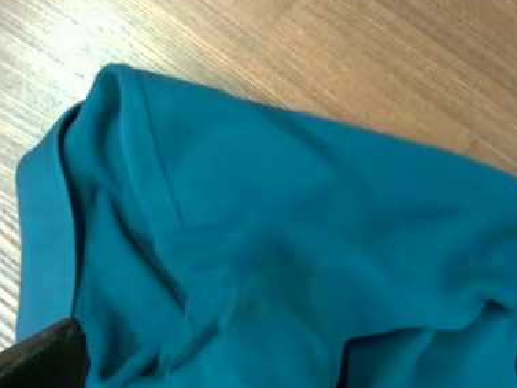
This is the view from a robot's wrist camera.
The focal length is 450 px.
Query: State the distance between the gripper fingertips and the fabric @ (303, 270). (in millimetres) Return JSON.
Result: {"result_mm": 199}
